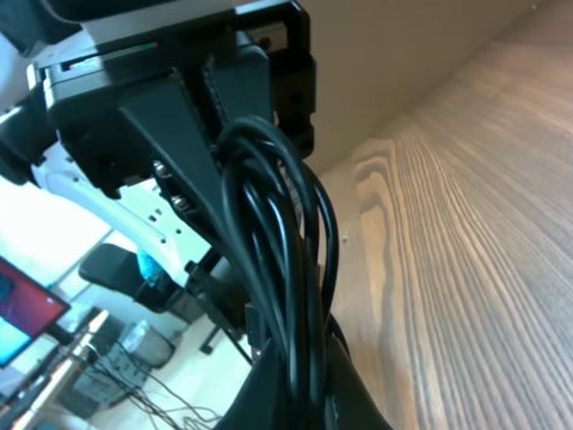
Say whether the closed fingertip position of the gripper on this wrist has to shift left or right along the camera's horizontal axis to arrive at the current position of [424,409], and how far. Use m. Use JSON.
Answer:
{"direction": "right", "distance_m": 0.103}

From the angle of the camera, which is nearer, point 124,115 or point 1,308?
point 124,115

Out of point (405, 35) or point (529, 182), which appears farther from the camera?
point (405, 35)

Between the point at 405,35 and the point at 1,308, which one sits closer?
the point at 405,35

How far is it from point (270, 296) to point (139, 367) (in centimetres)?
337.6

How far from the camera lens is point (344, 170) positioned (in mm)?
849

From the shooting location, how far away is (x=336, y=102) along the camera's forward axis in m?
0.866

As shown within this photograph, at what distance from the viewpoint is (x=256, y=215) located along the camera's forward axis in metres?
0.104

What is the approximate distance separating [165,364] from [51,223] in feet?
4.506

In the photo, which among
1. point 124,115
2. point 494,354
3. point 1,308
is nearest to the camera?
point 124,115

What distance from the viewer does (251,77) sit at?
126 mm

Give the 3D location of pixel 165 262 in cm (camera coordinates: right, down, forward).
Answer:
(-12.2, 4.8, 39.9)

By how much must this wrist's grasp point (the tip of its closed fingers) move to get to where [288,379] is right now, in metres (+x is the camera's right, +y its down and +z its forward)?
(-0.005, -0.002, -0.019)

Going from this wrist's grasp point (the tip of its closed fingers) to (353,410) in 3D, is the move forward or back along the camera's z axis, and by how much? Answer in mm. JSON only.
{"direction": "back", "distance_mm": 35}

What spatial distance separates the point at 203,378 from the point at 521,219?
239.7 centimetres

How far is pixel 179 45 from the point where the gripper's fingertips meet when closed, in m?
0.105

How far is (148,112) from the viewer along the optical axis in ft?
0.393

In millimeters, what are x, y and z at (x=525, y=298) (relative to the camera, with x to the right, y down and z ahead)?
(193, 67, 300)

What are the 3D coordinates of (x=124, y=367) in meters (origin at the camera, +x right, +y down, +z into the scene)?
(-1.225, 1.158, 3.000)

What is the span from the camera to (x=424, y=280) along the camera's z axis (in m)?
0.403

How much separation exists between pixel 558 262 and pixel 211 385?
228.6 cm

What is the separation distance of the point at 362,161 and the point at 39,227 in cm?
299.8

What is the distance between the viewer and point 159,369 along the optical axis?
305.5 cm

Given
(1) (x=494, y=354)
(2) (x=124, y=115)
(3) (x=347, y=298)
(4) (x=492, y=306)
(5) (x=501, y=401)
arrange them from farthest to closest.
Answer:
(3) (x=347, y=298) > (4) (x=492, y=306) > (1) (x=494, y=354) > (5) (x=501, y=401) > (2) (x=124, y=115)

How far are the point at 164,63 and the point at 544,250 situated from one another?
33.3cm

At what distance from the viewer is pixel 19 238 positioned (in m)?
3.050

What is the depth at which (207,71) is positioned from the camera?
12.6cm
